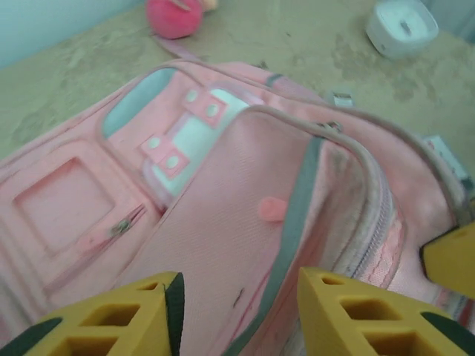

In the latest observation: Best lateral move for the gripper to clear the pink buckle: right.
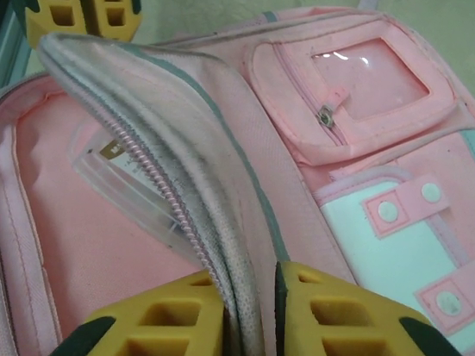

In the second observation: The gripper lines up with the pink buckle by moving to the right.
